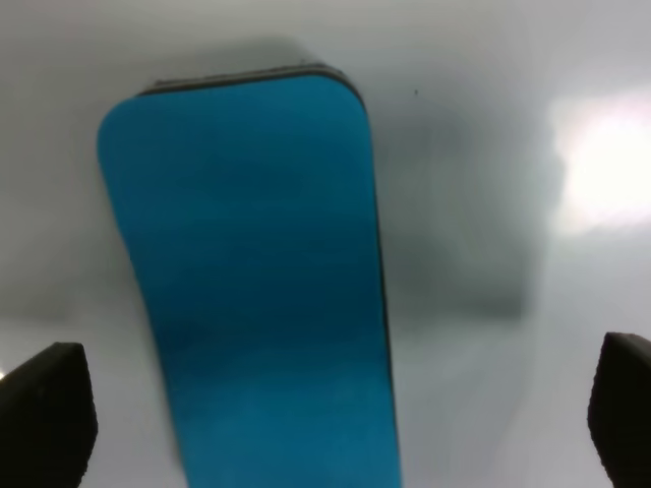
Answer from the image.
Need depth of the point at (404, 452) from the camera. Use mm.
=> I'd say 161 millimetres.
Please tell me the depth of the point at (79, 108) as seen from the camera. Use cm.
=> 13.3 centimetres.
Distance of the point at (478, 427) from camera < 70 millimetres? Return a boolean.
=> false
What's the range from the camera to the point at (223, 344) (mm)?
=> Roughly 127 millimetres.
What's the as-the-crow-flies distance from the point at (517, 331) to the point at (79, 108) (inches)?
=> My estimate is 4.4 inches.
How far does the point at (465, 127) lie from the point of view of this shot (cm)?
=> Its depth is about 13.2 centimetres.
